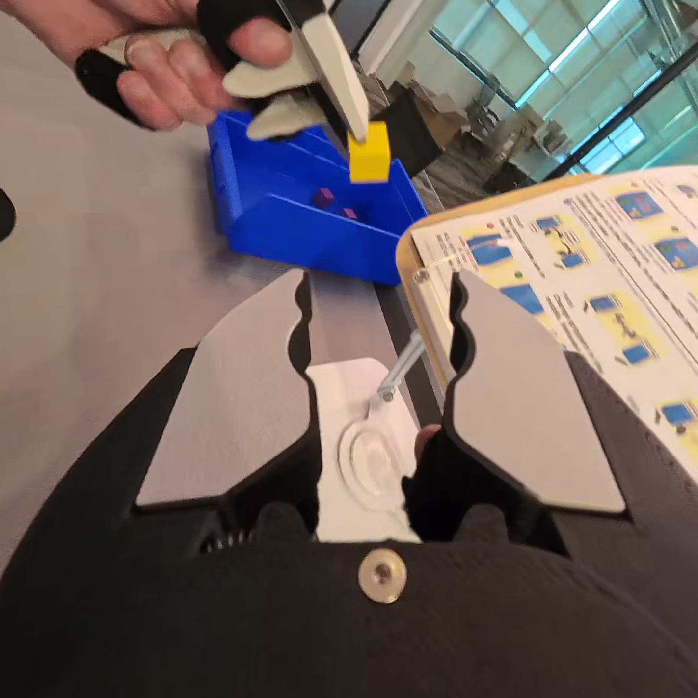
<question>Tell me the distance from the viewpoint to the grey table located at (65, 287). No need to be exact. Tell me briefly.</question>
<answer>334 millimetres or so.</answer>
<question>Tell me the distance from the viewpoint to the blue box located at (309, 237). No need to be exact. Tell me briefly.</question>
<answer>450 millimetres or so.</answer>
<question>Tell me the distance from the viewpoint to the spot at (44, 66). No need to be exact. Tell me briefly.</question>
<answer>433 millimetres or so.</answer>
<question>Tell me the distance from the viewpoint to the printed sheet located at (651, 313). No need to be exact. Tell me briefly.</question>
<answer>277 millimetres or so.</answer>
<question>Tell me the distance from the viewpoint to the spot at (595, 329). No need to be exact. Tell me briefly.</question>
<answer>281 millimetres or so.</answer>
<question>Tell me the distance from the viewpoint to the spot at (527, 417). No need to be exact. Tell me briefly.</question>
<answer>75 millimetres or so.</answer>
